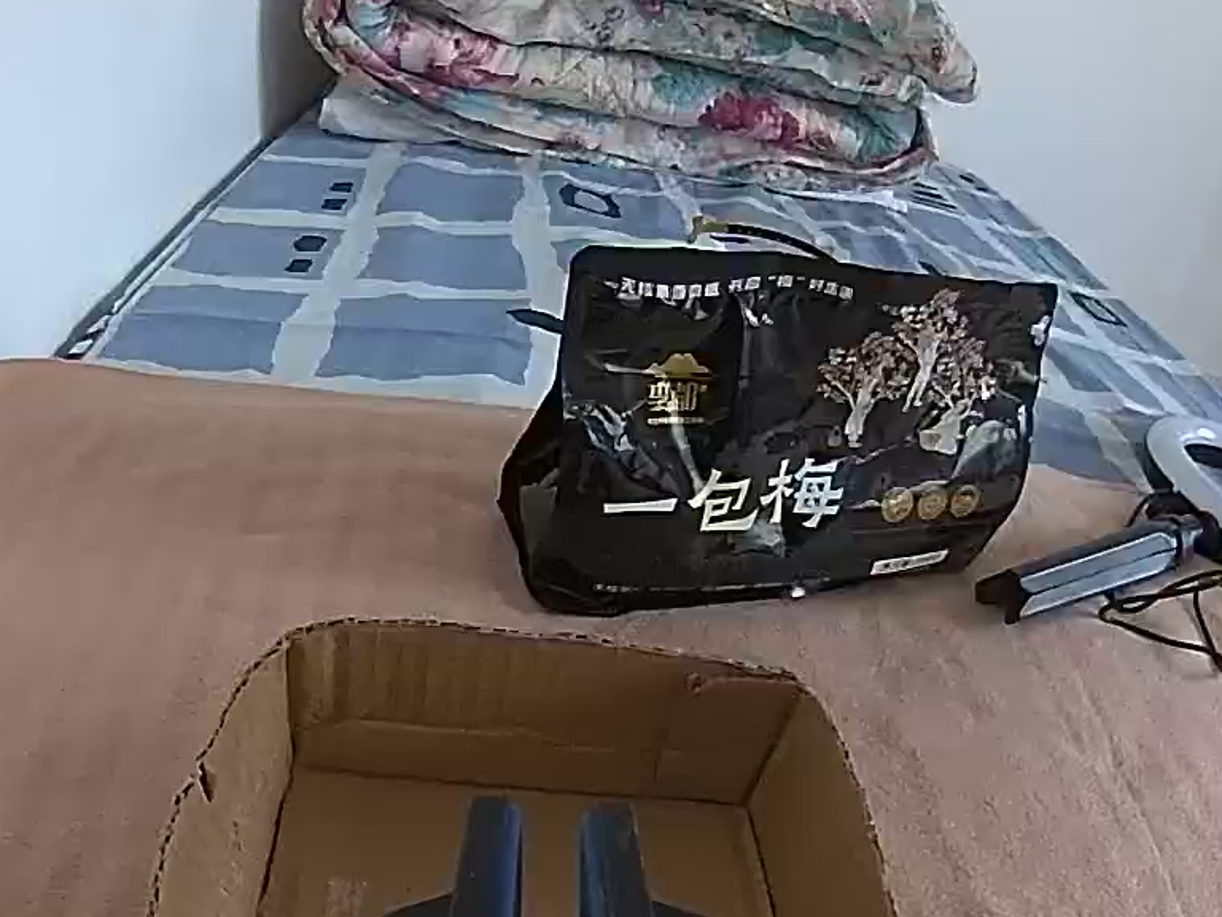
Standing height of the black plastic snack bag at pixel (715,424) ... 14 cm.
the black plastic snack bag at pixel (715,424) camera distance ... 37 cm.
